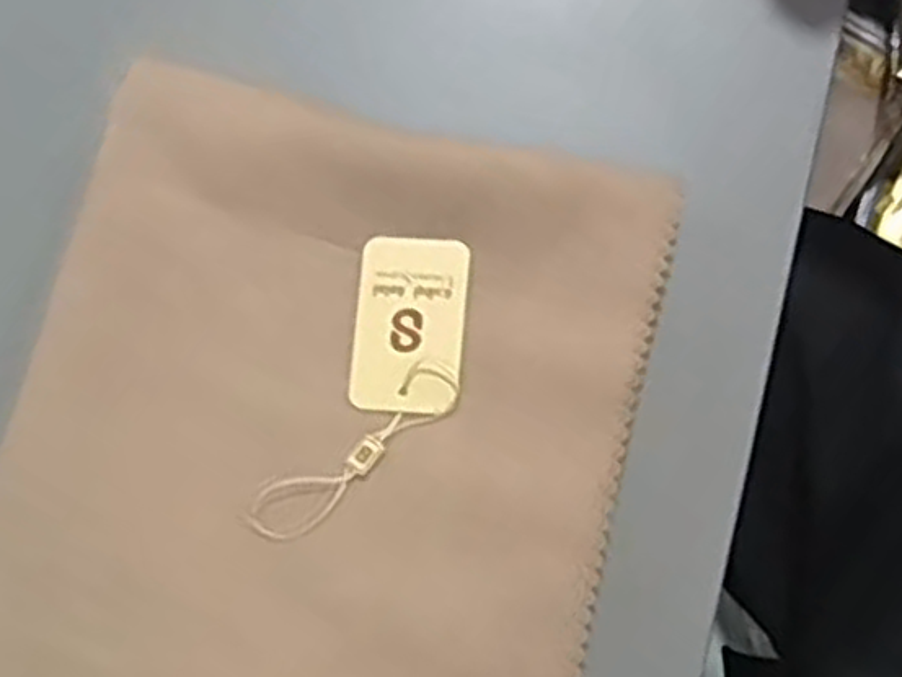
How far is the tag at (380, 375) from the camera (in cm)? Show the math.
Edges: (426, 238), (295, 538)
Actual size ≈ 11.9 cm
Size in pixels = sqrt((426 - 295)^2 + (538 - 238)^2) = 327 px
Focal length ≈ 1090 px
Depth = focal length * actual size / size in pixels = 1090 * 11.9 / 327 = 39.7 cm
